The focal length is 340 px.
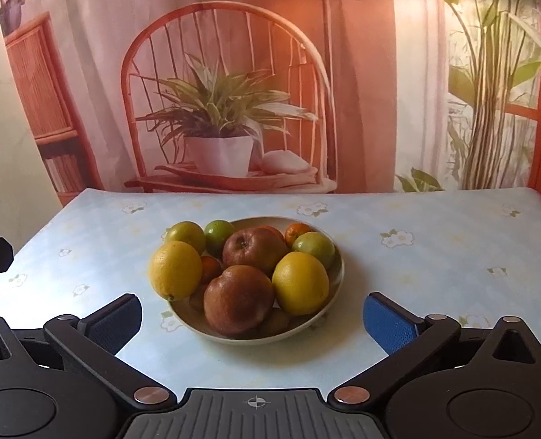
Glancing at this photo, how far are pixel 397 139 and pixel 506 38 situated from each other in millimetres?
278

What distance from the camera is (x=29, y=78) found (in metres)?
0.60

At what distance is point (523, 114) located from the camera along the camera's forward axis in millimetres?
461

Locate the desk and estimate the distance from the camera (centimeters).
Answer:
[450,253], 38.0 centimeters

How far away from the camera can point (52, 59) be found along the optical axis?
0.57m

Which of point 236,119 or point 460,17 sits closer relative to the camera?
point 460,17

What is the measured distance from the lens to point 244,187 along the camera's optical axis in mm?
664

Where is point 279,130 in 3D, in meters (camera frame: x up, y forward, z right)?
(0.156, 0.588, 0.016)

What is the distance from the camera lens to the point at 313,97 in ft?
1.78

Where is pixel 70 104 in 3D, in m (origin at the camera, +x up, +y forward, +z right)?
(0.256, 0.632, -0.441)

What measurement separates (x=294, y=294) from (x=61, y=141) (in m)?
0.70

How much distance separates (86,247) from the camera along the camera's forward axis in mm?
480

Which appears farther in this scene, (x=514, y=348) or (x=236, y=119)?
(x=236, y=119)

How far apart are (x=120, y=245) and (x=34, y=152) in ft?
2.26

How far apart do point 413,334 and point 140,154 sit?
2.294 ft

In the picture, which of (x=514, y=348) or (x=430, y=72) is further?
(x=430, y=72)

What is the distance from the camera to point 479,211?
441mm

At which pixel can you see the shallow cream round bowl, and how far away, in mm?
[332, 285], 342 mm

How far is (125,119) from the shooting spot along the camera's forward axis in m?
0.64
